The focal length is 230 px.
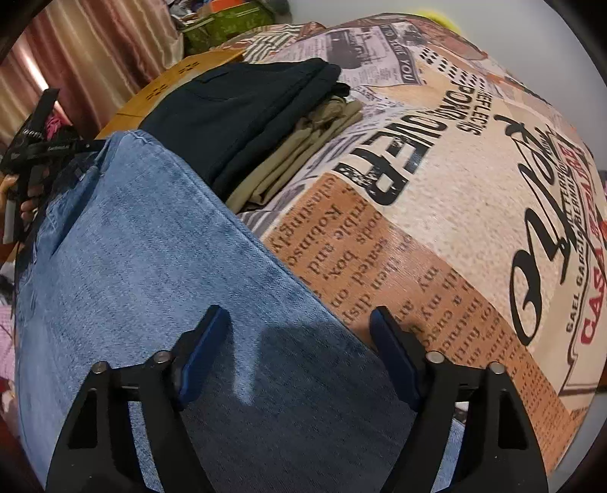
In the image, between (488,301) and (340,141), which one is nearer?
(488,301)

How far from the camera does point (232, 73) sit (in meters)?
0.250

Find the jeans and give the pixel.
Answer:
[133, 246]

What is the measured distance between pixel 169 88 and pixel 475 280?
30.38 inches

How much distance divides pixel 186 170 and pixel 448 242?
0.579 feet

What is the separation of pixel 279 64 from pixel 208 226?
274 millimetres

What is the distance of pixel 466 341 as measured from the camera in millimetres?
106

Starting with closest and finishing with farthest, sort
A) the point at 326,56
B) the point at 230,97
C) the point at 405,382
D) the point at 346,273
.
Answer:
the point at 405,382, the point at 346,273, the point at 230,97, the point at 326,56

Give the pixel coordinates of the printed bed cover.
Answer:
(455,190)

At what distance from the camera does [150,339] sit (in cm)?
10.2

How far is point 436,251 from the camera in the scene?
0.125 meters

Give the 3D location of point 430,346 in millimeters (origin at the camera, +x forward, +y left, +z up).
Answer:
(110, -76, -54)

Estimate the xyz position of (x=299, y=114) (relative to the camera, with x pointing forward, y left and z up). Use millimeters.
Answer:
(175, -2, 117)

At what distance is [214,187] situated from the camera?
0.160 meters

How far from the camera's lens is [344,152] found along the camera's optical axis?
15.8cm

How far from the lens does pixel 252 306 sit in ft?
0.353

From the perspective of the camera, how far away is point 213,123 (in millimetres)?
194

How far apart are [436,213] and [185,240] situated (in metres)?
0.154

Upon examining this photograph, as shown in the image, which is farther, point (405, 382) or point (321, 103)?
point (321, 103)
